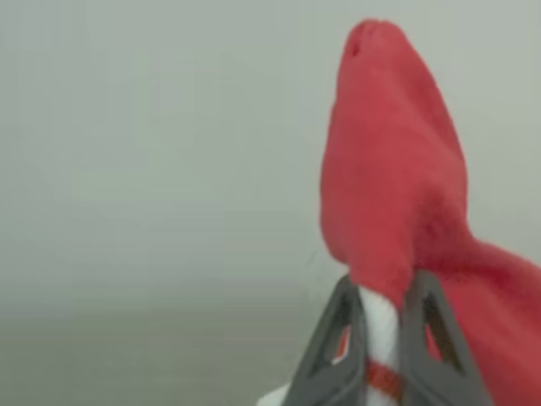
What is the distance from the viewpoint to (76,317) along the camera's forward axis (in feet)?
1.737

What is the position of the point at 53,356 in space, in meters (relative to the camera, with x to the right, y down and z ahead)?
(-0.132, 0.095, 0.368)

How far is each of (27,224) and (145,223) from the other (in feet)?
0.288

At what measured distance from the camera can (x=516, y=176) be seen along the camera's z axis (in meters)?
0.561

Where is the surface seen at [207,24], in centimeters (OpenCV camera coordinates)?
(-4.4, -13.2, 45.8)

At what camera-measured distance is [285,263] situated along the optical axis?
551 millimetres

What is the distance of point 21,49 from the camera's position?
0.444 m

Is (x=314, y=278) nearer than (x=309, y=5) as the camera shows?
No

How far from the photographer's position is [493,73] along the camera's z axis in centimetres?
51.1

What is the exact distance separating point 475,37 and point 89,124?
32.5 centimetres

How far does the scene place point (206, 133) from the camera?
0.490m

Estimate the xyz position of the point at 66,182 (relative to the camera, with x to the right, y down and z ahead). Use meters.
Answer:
(-0.157, -0.014, 0.485)

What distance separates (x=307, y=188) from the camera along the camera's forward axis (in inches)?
20.61

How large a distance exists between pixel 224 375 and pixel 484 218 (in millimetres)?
345

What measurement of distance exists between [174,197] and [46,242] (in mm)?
108

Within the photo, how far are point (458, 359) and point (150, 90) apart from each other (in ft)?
1.383

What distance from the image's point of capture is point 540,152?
0.554 metres

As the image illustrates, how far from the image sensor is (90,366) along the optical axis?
35.9 cm
